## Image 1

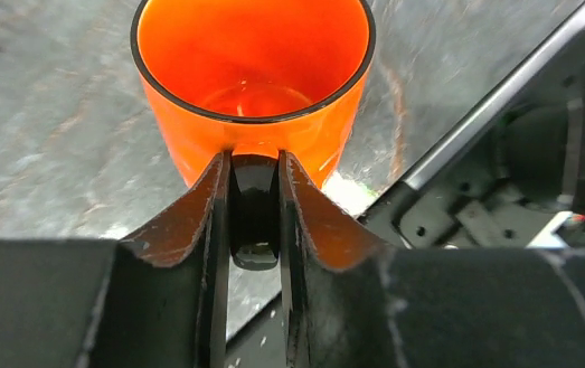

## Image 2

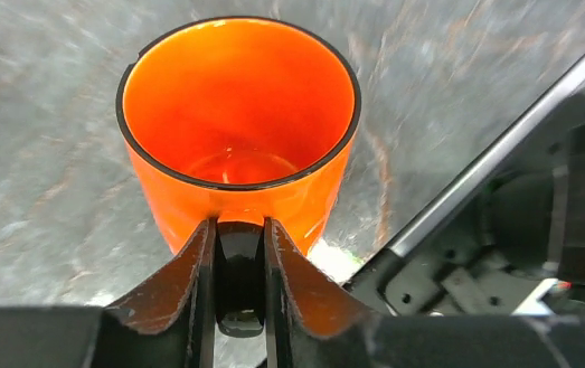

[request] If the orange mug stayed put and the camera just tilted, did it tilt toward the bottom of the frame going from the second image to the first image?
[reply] yes
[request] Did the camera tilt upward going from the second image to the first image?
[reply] no
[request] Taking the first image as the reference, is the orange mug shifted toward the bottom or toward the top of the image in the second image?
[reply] toward the bottom
